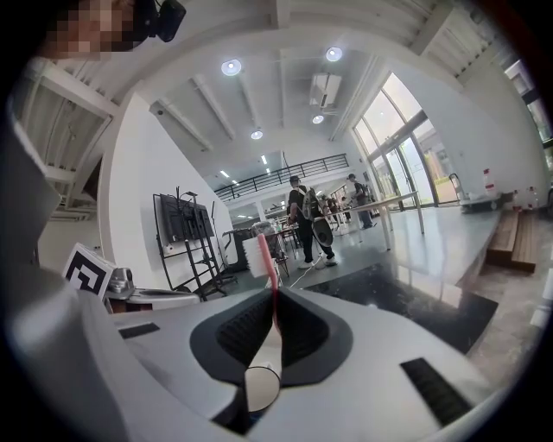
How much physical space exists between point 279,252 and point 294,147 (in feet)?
15.676

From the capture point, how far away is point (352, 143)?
4.349 meters

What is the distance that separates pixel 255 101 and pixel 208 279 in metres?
5.381

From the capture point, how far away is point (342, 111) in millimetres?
3654

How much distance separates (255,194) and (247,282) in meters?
3.956

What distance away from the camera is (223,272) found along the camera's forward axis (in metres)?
2.530

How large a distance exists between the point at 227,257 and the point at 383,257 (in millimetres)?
2785

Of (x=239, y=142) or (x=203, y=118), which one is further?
(x=239, y=142)

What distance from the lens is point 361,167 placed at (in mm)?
4351

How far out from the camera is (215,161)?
513.4 centimetres

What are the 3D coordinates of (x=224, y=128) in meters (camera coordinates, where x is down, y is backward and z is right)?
(-3.673, -4.385, -2.087)

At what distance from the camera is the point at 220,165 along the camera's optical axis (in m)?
5.225

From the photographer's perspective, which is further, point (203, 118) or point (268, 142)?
point (268, 142)

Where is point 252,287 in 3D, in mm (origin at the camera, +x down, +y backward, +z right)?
(936, -1675, -328)

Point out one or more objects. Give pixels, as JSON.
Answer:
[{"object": "toothbrush", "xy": [264, 254]}]

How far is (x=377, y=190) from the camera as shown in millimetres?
4026

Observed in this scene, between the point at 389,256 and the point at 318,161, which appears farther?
the point at 318,161

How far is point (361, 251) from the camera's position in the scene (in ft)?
6.316
